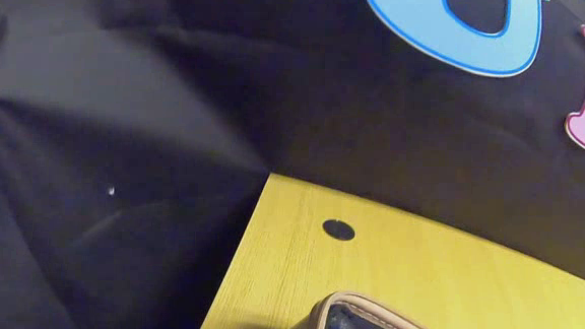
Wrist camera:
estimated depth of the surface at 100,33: 390 millimetres
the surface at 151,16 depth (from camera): 385 millimetres
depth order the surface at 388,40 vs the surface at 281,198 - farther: The surface at 281,198
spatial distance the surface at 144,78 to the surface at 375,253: 443 millimetres
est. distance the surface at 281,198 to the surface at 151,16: 366 millimetres
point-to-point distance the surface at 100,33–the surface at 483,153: 607 millimetres
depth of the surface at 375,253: 467 millimetres
